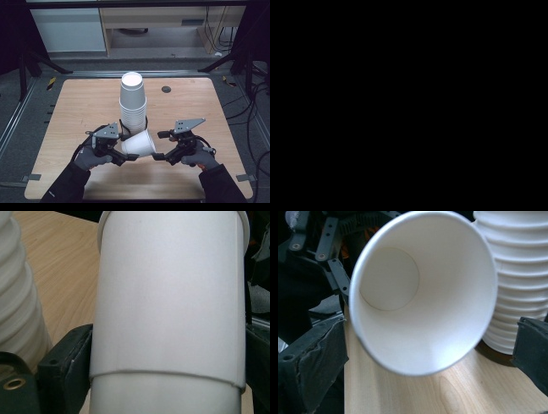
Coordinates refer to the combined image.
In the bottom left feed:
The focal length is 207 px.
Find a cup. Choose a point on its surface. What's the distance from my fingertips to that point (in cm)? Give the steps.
Where the fingertips would meet: pixel (162, 339), depth ≈ 11.4 cm
Cup: pixel (169, 329), depth ≈ 6.3 cm
Forward = object depth - fingertip depth = 6.3 - 11.4 = -5.1 cm
Right of the fingertips ≈ -0.2 cm
Down from the fingertips ≈ -0.6 cm
Total distance = √(forward² + right² + down²) = √((-5.1)² + (-0.2)² + (-0.6)²) = 5.1 cm
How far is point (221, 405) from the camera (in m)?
0.065
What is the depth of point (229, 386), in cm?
6.7
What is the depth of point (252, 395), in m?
0.243
